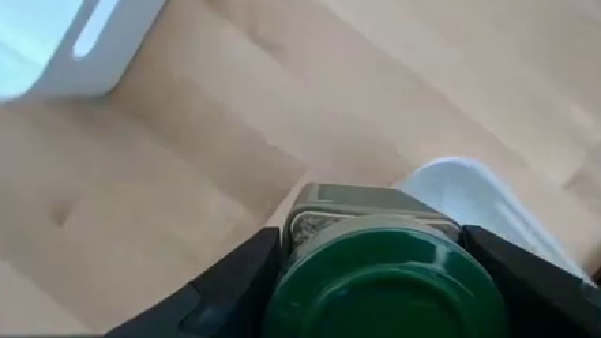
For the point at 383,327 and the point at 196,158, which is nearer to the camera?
the point at 383,327

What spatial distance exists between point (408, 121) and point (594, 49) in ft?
0.406

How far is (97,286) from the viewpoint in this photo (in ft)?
1.080

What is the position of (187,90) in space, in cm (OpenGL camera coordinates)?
(-7.7, 5.4, -30.8)

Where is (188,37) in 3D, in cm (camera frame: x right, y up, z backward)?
(-7.5, 8.9, -30.5)

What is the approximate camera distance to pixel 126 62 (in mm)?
306

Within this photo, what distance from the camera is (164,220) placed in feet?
1.040

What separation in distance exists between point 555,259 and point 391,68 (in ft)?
0.522

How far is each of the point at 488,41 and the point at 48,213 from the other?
12.89 inches

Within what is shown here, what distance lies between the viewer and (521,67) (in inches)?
10.66

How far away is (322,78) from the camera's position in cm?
29.2

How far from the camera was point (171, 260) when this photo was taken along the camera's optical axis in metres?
0.319

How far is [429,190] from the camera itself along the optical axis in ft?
0.916

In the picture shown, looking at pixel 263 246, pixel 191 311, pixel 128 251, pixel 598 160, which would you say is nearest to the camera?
pixel 191 311

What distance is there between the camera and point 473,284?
2.92 inches

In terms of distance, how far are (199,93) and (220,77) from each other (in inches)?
0.71

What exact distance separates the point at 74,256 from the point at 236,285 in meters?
0.302

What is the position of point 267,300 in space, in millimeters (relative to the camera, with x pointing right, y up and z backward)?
(-6, -24, -81)

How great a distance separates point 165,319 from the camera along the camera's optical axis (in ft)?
0.209

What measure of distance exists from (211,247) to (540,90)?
0.242 meters

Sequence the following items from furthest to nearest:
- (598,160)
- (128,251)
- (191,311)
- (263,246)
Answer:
(128,251), (598,160), (263,246), (191,311)

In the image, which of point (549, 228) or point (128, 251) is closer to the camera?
point (549, 228)

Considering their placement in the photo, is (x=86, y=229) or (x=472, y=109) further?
(x=86, y=229)
